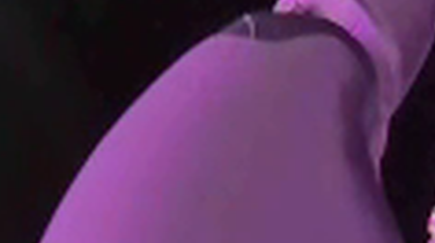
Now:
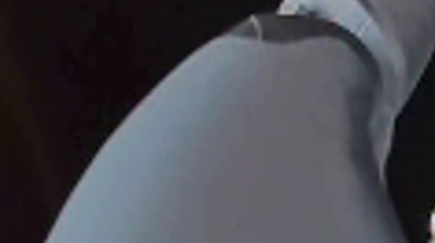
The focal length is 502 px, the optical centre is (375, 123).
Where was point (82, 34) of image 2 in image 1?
[99, 15]
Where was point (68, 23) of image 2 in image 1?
[83, 5]
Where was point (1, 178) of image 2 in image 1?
[21, 163]
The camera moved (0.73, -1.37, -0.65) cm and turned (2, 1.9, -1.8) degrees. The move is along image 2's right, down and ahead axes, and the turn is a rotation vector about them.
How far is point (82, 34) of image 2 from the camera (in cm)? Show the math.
Same point in image 1: (99, 15)
Lens distortion: too large to triangulate
Depth ≈ 69.5 cm
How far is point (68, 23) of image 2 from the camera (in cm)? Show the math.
Same point in image 1: (83, 5)
Lens distortion: too large to triangulate
Depth ≈ 70.5 cm
